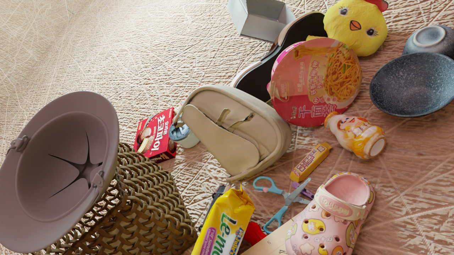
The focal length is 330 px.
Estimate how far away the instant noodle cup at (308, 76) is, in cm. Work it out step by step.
Opposite edges: (267, 84), (360, 84)
True span across the line of sight ≈ 18.5 cm
Span in pixels = 360 - 267 = 93 px
Depth = focal length · true span / span in pixels = 330 · 18.5 / 93 = 65.6 cm
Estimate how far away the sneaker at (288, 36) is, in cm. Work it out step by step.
Opposite edges: (320, 12), (247, 93)
True span across the line of sight ≈ 26.4 cm
Span in pixels = √((320 - 247)² + (93 - 12)²) = 109 px
Depth = focal length · true span / span in pixels = 330 · 26.4 / 109 = 79.9 cm
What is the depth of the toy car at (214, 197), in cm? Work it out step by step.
Opposite edges: (227, 185), (198, 231)
True span across the line of sight ≈ 11.1 cm
Span in pixels = √((227 - 198)² + (231 - 185)²) = 54 px
Depth = focal length · true span / span in pixels = 330 · 11.1 / 54 = 67.8 cm
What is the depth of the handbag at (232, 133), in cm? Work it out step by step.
Opposite edges: (197, 88), (270, 165)
True span across the line of sight ≈ 21.8 cm
Span in pixels = √((270 - 197)² + (165 - 88)²) = 106 px
Depth = focal length · true span / span in pixels = 330 · 21.8 / 106 = 67.9 cm
